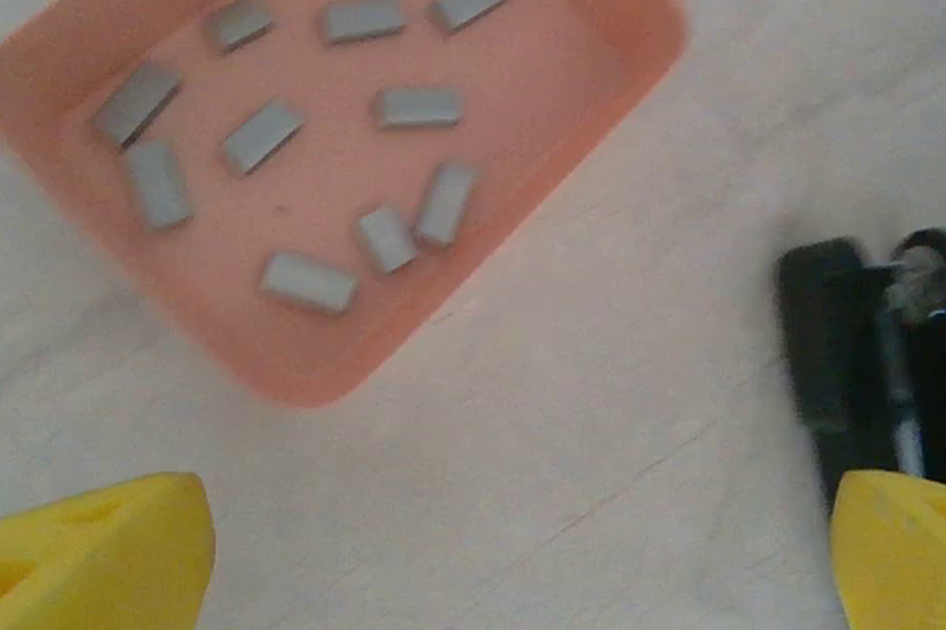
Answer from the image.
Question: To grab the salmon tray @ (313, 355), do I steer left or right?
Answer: left

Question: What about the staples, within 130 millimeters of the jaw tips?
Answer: no

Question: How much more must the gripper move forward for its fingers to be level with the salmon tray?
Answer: approx. 134 millimeters

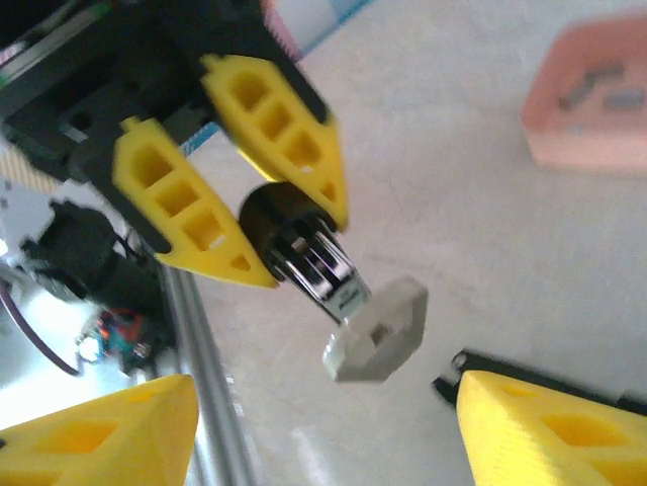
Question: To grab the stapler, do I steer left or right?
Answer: right

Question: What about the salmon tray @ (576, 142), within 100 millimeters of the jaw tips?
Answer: no

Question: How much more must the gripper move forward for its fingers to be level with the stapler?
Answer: approx. 98 millimeters

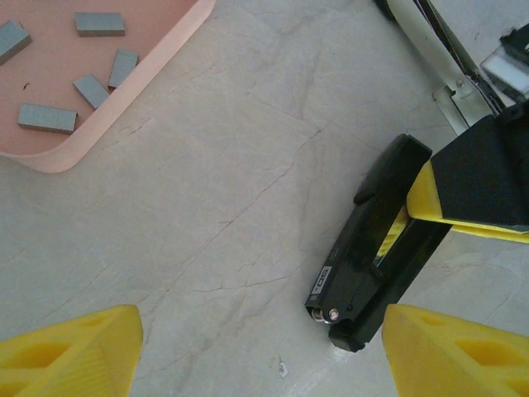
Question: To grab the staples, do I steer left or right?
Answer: left

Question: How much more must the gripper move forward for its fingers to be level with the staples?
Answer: approx. 112 millimeters

